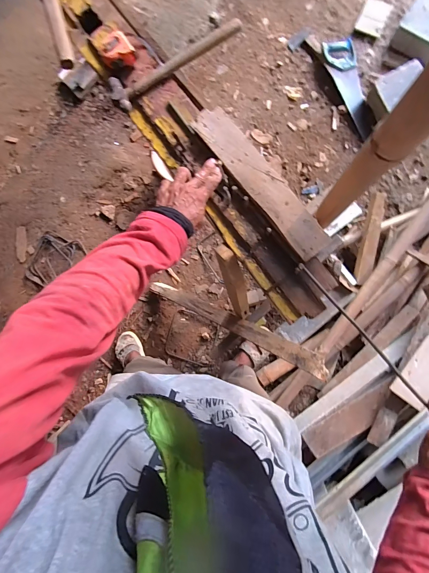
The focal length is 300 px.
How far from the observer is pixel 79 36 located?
0.64m

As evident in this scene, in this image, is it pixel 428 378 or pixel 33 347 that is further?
pixel 428 378

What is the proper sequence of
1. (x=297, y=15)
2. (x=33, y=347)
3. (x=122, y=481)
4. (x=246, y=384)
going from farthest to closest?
(x=297, y=15) → (x=246, y=384) → (x=33, y=347) → (x=122, y=481)

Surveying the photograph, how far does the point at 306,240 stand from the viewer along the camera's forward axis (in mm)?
511

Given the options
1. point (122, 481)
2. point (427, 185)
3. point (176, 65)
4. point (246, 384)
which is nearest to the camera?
point (122, 481)

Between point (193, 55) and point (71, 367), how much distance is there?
604mm

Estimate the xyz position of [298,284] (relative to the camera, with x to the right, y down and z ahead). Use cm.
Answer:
(15.0, -0.3, 53.2)

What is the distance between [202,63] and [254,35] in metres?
0.30

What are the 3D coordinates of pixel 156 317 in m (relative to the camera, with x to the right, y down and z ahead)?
(-0.283, 0.153, 1.457)

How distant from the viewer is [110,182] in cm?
147.4

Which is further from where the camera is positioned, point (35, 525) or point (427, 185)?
point (427, 185)

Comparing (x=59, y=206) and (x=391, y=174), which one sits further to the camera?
(x=59, y=206)

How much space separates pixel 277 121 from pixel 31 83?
129.7cm

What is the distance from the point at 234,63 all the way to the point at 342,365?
4.943 ft

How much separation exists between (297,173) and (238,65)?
614mm

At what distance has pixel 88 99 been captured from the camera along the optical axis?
1.49 meters

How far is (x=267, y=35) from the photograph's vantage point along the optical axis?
4.813 feet

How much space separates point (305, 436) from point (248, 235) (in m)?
0.95

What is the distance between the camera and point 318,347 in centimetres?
119.9

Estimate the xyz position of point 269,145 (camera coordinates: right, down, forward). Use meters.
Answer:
(0.265, -0.675, 1.429)

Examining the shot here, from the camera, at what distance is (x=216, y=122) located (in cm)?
55.1

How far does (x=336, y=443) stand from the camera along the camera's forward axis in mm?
1120

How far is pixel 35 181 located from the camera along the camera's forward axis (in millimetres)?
1561
